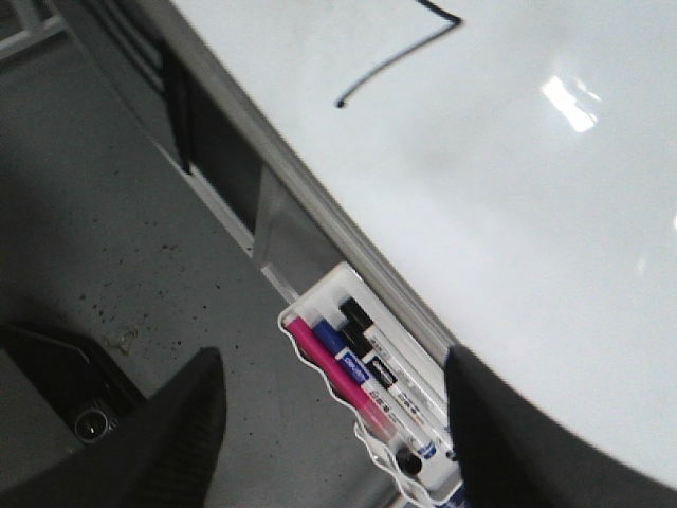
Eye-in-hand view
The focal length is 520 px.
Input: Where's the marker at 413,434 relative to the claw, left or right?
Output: right
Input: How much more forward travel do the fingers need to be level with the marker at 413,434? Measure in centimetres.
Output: 24.2
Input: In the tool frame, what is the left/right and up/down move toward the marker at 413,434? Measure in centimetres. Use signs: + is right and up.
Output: [6.0, -22.3]
